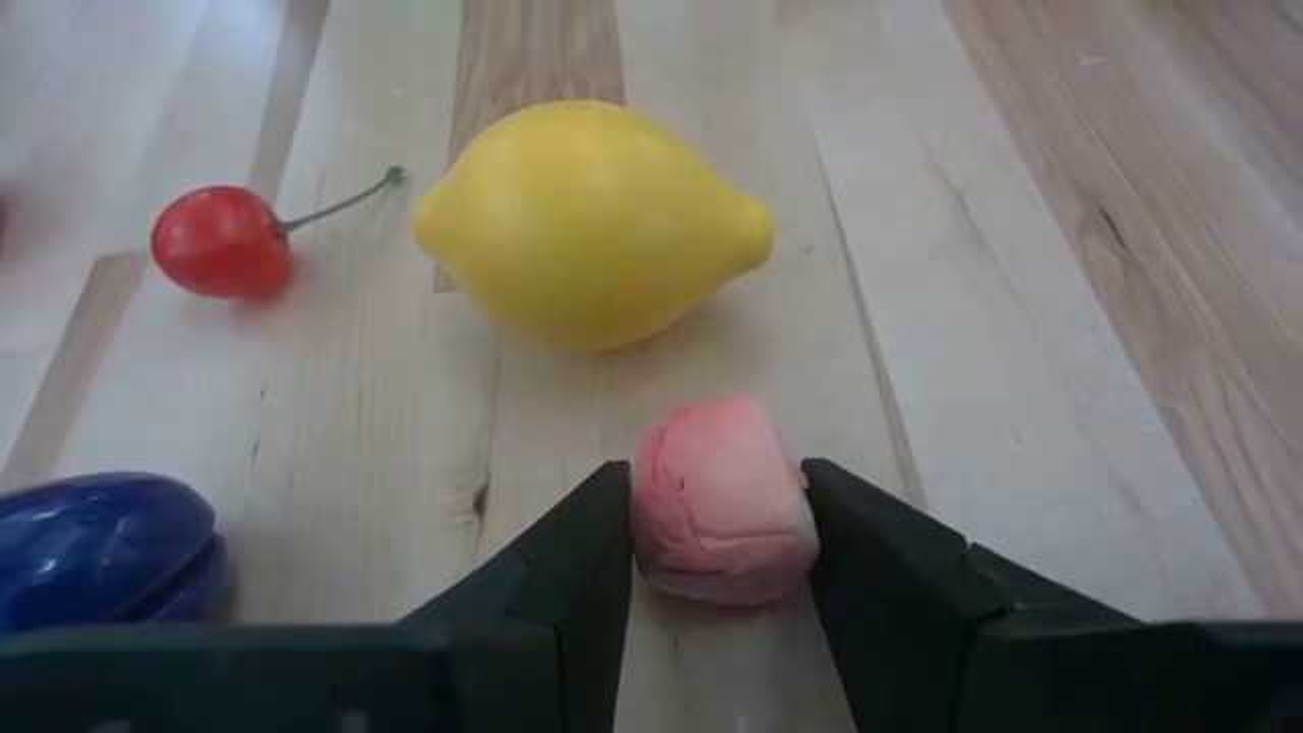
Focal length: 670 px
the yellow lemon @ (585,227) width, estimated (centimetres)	5
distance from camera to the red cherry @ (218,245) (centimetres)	13
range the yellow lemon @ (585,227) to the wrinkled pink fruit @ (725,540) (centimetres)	5
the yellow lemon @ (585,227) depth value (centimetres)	11
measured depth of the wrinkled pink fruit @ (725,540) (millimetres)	92
